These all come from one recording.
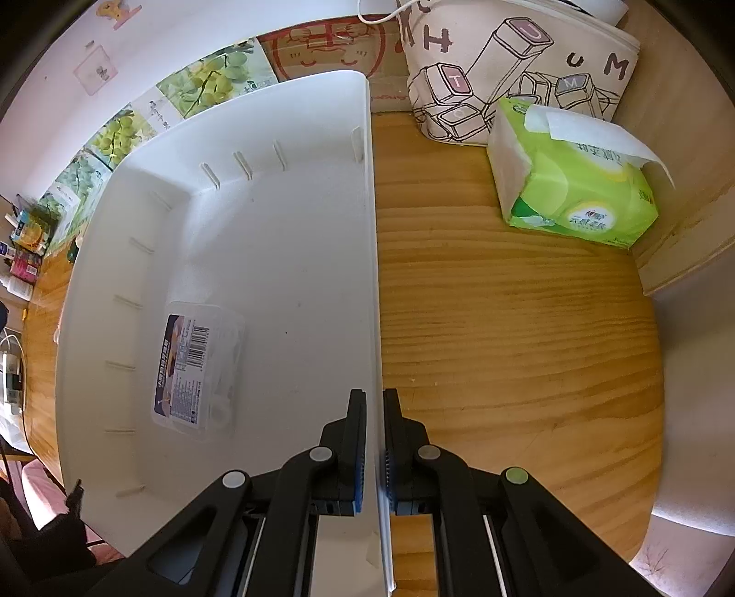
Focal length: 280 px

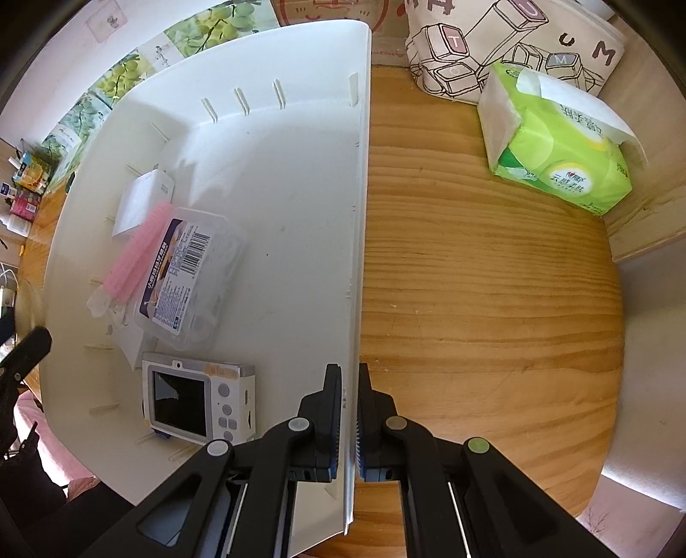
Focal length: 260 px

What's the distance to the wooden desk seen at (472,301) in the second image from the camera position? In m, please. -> about 0.164m
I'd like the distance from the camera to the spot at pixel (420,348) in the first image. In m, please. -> about 0.180m
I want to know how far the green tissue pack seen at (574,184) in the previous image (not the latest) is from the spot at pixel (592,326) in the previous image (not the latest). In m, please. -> about 0.106m
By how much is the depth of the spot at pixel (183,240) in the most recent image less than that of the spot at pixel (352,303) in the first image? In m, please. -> 0.040m
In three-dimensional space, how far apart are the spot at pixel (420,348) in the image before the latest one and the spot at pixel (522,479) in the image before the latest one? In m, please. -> about 0.121m
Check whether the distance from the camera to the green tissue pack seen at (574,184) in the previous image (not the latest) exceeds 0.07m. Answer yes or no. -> yes
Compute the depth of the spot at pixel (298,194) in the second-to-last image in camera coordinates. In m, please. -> about 0.211m
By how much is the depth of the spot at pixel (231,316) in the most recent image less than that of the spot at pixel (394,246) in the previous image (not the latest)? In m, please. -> 0.029m
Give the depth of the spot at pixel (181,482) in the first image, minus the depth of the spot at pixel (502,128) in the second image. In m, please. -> 0.031m
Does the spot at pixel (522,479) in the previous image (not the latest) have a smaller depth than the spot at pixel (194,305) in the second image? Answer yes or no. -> yes
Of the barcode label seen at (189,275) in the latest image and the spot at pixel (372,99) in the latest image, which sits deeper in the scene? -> the spot at pixel (372,99) in the latest image
